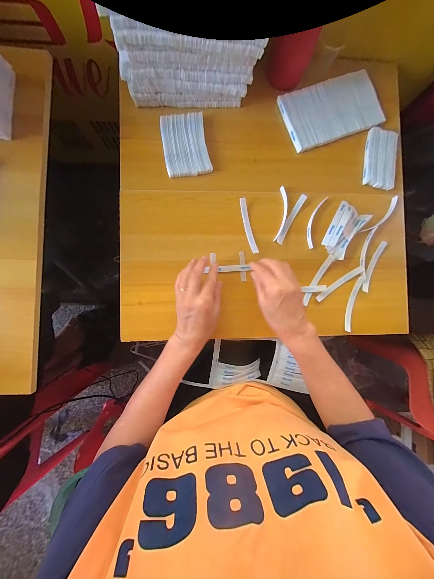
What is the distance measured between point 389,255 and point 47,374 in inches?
41.85

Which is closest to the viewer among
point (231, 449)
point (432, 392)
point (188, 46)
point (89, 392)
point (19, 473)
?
point (231, 449)

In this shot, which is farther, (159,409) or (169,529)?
(159,409)

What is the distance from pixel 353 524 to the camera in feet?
0.572

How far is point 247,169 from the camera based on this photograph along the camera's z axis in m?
0.417

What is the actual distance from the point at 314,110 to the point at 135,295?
528mm

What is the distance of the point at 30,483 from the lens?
0.587 metres

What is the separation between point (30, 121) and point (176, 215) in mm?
284

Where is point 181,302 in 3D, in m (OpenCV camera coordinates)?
(-0.061, 0.022, 0.335)

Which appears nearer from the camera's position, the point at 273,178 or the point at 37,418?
the point at 273,178

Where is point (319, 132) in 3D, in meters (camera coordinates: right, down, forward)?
(0.213, -0.325, 0.406)

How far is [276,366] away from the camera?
42.0 centimetres

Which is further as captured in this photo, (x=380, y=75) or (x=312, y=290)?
(x=380, y=75)

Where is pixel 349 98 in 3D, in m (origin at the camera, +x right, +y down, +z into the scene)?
(0.280, -0.403, 0.415)

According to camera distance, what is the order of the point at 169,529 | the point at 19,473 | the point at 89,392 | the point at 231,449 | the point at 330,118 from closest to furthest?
the point at 169,529 → the point at 231,449 → the point at 330,118 → the point at 19,473 → the point at 89,392

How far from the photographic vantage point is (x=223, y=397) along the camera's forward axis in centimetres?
36.1

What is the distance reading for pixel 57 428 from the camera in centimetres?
83.3

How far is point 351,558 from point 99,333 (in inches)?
38.63

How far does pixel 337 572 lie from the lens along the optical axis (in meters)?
0.146

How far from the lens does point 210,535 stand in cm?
16.8

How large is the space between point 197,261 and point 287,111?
1.206 ft

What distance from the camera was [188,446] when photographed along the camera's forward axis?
24.8 centimetres

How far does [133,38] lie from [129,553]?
0.606 m
